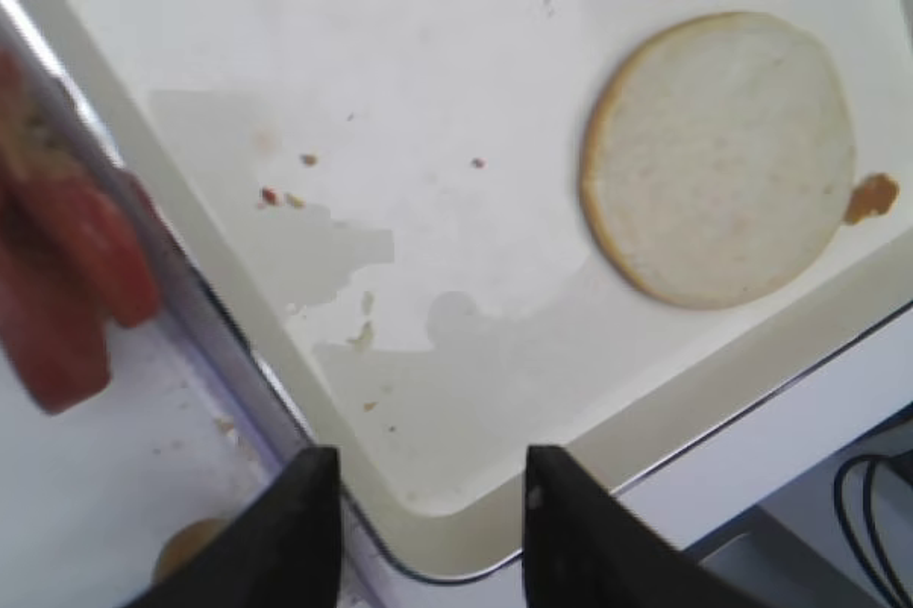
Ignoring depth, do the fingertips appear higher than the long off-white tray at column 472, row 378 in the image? No
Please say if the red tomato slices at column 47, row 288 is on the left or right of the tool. Left
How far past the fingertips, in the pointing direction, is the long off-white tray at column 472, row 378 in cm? About 11.7 cm
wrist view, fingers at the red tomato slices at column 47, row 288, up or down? Up
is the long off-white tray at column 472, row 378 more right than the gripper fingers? Yes
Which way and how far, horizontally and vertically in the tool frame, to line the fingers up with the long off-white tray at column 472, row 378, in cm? 1.4 cm to the right and 3.4 cm down
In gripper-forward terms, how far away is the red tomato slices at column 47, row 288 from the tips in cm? About 4.8 cm
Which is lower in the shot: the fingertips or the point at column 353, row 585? The point at column 353, row 585
